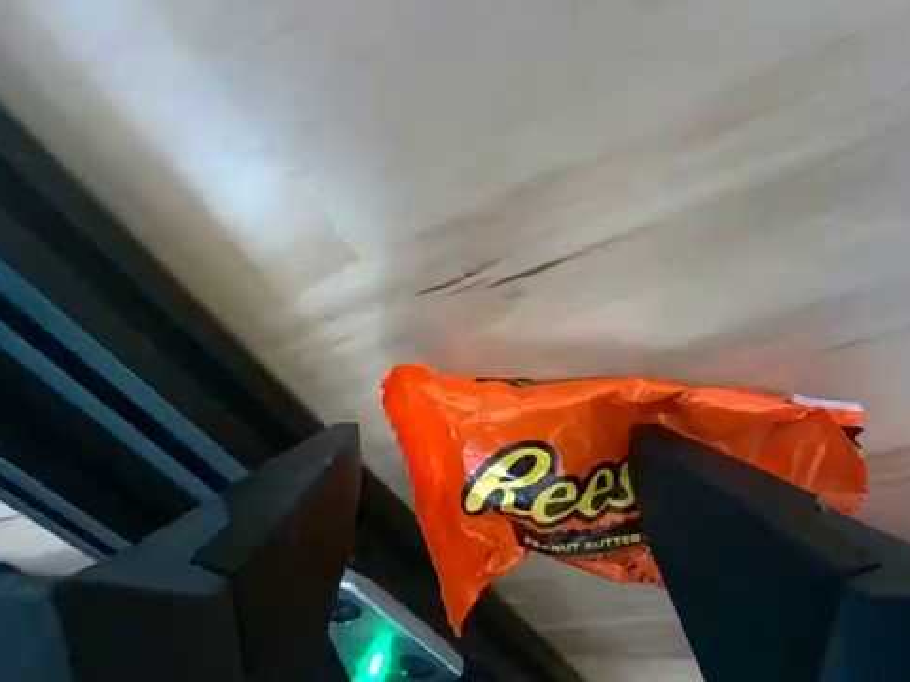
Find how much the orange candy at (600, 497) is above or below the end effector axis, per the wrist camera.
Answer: Down 0.5cm
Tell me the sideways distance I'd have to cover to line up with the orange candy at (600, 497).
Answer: Right 1.6cm
